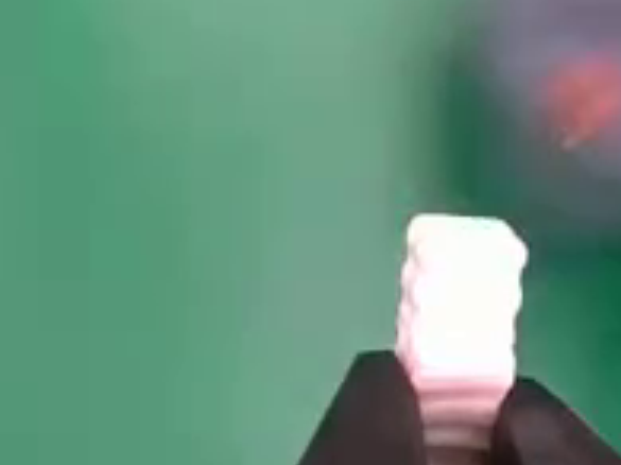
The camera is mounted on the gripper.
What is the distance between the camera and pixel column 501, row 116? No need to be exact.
275mm.
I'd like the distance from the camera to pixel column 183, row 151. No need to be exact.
278mm.
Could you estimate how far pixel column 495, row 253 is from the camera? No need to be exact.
107mm.
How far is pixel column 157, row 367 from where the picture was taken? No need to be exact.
251mm.
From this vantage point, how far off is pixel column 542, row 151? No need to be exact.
254mm.
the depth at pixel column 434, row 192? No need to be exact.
280mm.
